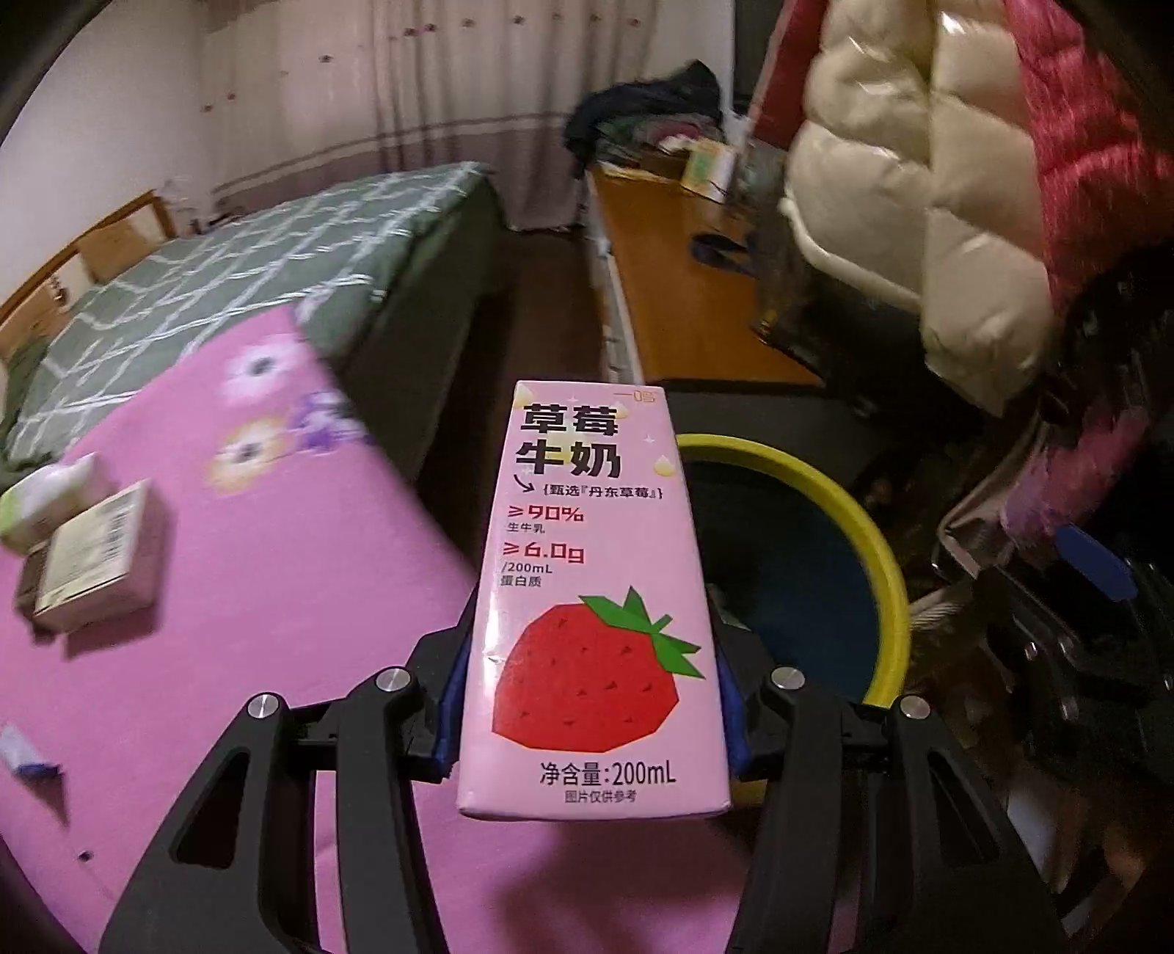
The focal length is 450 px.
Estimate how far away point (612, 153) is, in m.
1.519
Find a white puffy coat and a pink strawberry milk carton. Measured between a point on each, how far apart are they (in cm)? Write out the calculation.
White puffy coat: at (910, 200), depth ≈ 20.9 cm
Pink strawberry milk carton: at (593, 710), depth ≈ 7.4 cm
Offset across the image ≈ 33.8 cm
Depth offset = 20.9 - 7.4 = 13.5 cm
Distance = sqrt(offset across the image^2 + depth offset^2) = sqrt(33.8^2 + 13.5^2) = 36.4 cm
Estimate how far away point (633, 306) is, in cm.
68.5
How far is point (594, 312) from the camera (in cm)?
185.7
